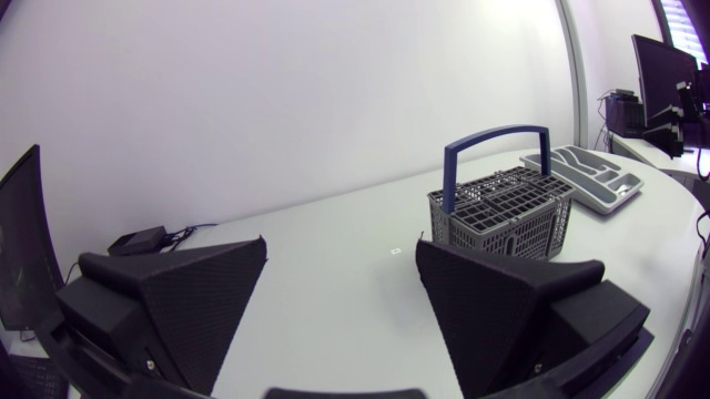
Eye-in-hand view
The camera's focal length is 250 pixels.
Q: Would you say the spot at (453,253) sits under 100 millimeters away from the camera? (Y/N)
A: Y
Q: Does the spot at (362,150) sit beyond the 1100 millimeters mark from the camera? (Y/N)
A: N
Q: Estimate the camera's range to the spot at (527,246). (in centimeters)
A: ~27.6 centimeters
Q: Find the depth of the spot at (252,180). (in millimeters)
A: ~756 millimeters
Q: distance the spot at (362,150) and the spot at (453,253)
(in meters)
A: ~0.733 meters
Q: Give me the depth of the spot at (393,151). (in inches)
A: ~32.1 inches
